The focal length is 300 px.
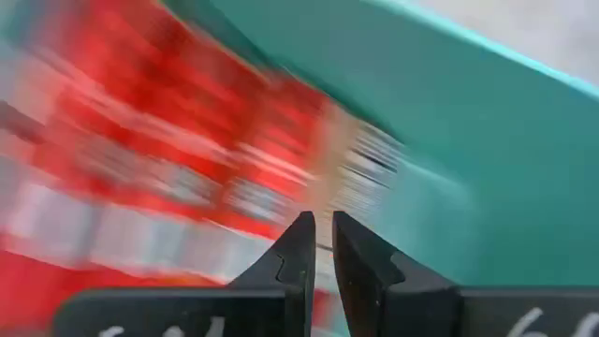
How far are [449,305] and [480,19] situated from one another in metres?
0.234

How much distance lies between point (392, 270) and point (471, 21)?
0.212 meters

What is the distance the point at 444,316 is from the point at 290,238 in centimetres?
4.6

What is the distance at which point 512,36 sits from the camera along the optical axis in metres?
0.208

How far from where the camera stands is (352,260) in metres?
0.081

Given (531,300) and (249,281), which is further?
(249,281)

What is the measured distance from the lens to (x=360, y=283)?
0.075 meters

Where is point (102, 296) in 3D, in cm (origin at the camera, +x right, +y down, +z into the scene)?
(-2.2, 1.4, 3.4)

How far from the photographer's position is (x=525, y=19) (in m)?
0.210

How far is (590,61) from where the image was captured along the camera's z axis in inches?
8.12

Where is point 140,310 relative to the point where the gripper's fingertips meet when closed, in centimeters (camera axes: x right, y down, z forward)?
(-2.9, -0.2, -7.4)

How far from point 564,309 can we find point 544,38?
0.246 m

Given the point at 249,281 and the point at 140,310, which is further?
the point at 249,281

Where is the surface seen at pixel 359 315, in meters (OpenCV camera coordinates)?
(0.016, 0.037, 0.077)

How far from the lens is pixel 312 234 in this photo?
86 millimetres

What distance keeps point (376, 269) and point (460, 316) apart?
28 millimetres

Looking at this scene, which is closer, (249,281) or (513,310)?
(513,310)

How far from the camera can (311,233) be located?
86mm

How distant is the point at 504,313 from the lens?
3.6 cm

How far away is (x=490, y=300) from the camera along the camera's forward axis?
0.116ft

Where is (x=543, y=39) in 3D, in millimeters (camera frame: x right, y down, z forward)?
(170, -90, 209)

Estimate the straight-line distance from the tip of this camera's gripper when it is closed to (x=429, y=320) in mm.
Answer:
64
